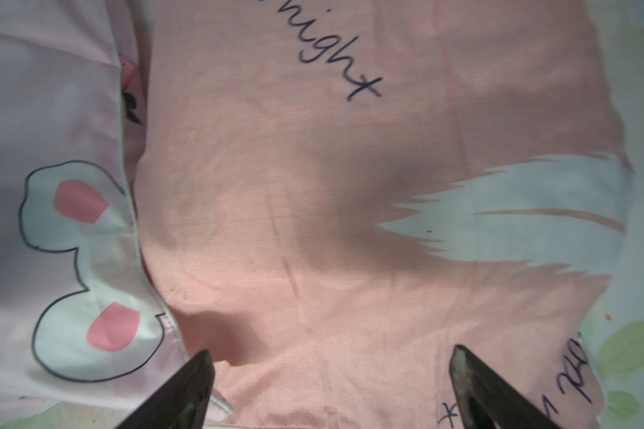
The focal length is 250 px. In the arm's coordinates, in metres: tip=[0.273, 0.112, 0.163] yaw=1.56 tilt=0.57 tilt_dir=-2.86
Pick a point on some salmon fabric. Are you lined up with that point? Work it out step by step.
Salmon fabric: pixel (313, 217)
Going straight down, the gripper lands at: (342, 301)
Offset right in the image ~ -0.016 m
Offset up in the image ~ 0.053 m
Image right, in the arm's axes = (cos(yaw), sin(yaw)) = (cos(1.56), sin(1.56)) = (0.011, 1.000)
Image up, in the arm's axes = (-sin(yaw), cos(yaw)) = (-1.000, 0.011)
Move = offset right * image right + offset up * image up = -0.016 * (0.011, 1.000) + 0.053 * (-1.000, 0.011) = (-0.053, -0.015) m
New position = tip + move = (0.273, 0.112) + (-0.053, -0.015) = (0.220, 0.097) m
Length of the move = sqrt((-0.053)**2 + (-0.015)**2) = 0.055 m
Lined up (within 0.02 m)? 0.055 >= 0.02, so no
